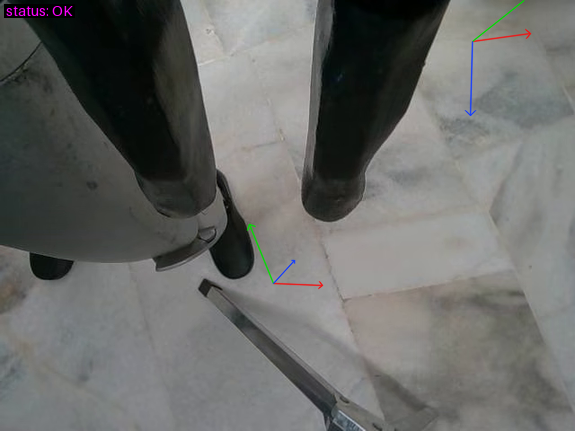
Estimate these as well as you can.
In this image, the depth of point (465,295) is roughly 22.4in.
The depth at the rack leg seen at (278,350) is 14.4in.
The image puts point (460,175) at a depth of 23.8in.
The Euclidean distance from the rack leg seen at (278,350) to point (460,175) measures 17.1in.
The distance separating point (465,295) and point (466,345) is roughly 3.0in.
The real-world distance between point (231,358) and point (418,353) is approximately 11.3in.
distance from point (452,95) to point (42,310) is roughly 30.0in
